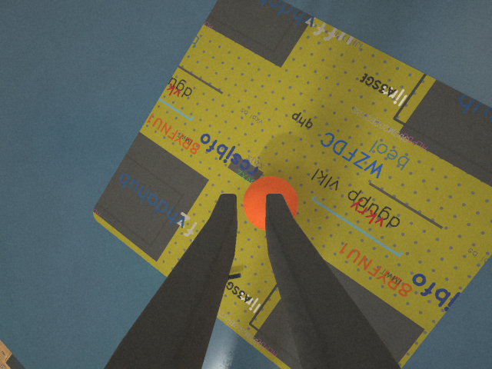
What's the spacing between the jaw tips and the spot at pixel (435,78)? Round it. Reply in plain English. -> Approximately 31 cm.
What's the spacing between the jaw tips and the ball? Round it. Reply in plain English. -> Approximately 11 cm.
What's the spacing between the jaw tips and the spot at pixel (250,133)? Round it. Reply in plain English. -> Approximately 20 cm.
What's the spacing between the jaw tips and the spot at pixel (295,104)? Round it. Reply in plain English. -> Approximately 22 cm.
